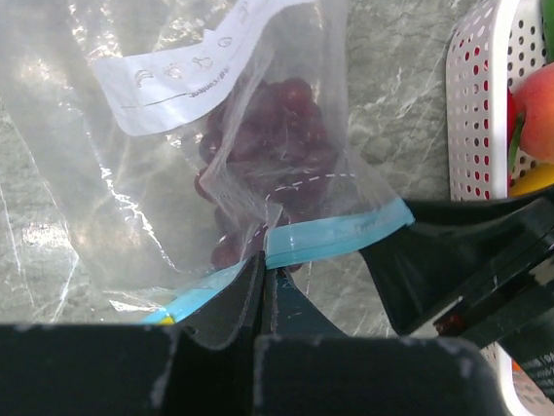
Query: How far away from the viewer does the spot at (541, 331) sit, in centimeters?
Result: 15.1 centimeters
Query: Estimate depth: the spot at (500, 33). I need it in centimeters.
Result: 20.5 centimeters
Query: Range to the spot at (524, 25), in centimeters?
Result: 29.3 centimeters
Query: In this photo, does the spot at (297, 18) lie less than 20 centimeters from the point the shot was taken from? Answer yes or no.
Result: no
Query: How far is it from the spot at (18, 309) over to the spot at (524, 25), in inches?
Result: 17.2 inches
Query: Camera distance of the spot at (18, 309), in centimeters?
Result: 27.5 centimeters
